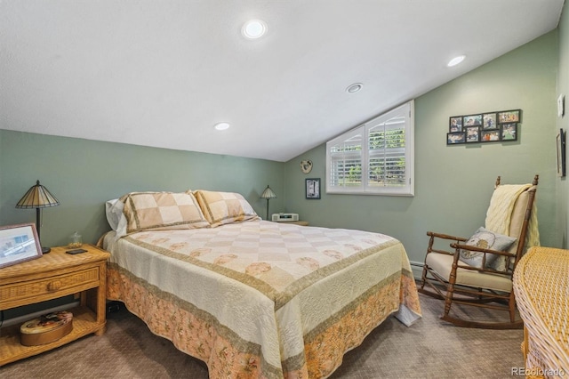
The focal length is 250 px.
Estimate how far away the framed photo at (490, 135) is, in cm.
280.5
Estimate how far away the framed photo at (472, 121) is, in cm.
289.5
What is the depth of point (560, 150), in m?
2.076
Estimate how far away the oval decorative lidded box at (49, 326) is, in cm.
172.0
